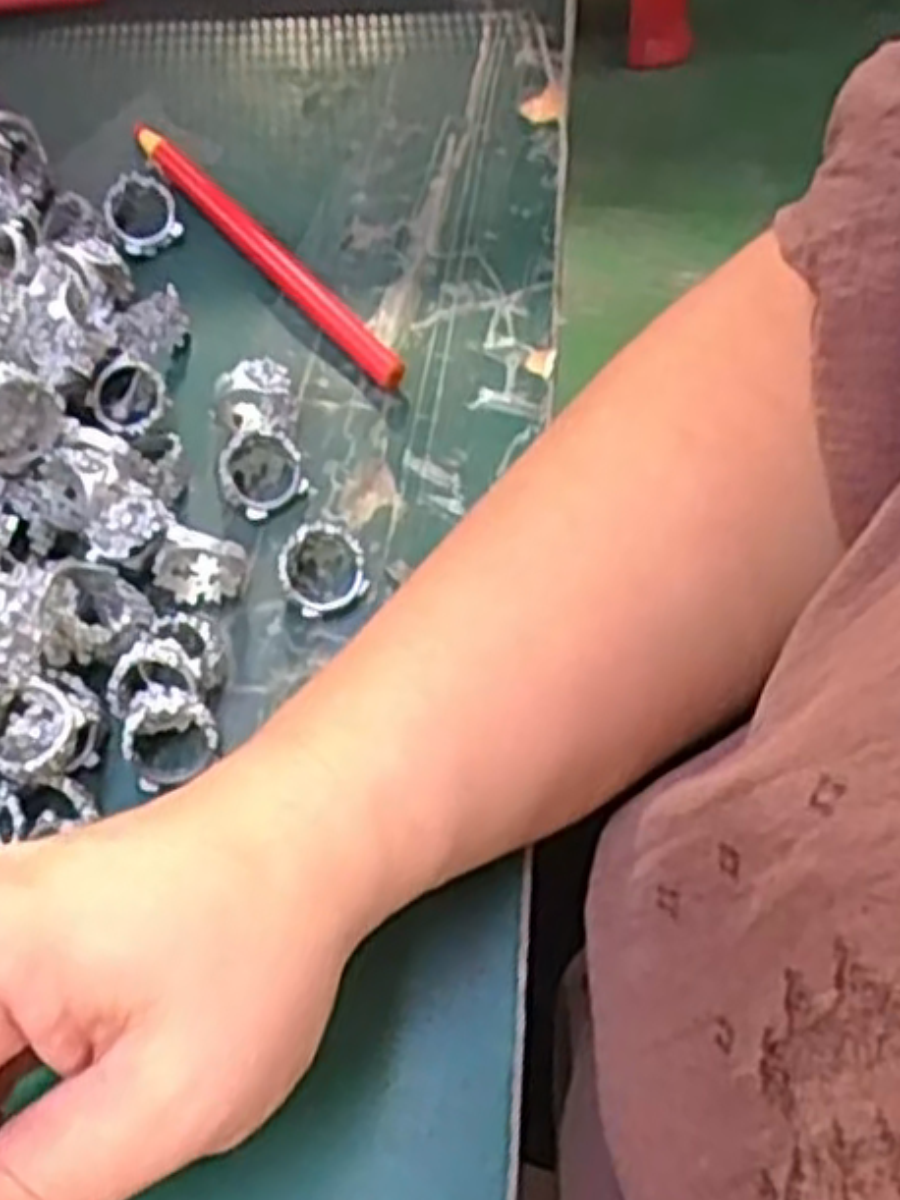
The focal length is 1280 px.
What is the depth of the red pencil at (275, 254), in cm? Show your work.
Edge pixels: (137, 126), (399, 385)
Actual size across the line of sight ≈ 11.5 cm
Size in pixels = √((399 - 137)² + (385 - 126)²) = 368 px
Depth = focal length × actual size / size in pixels = 1280 × 11.5 / 368 = 40.0 cm
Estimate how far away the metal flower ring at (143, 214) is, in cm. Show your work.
Edge pixels: (123, 173), (160, 255)
Actual size across the line of sight ≈ 2.8 cm
Size in pixels = √((160 - 123)² + (255 - 173)²) = 90 px
Depth = focal length × actual size / size in pixels = 1280 × 2.8 / 90 = 39.8 cm
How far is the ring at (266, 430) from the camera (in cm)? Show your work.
Edge pixels: (244, 359), (264, 523)
Actual size across the line of sight ≈ 4.5 cm
Size in pixels = √((264 - 244)² + (523 - 359)²) = 165 px
Depth = focal length × actual size / size in pixels = 1280 × 4.5 / 165 = 34.9 cm
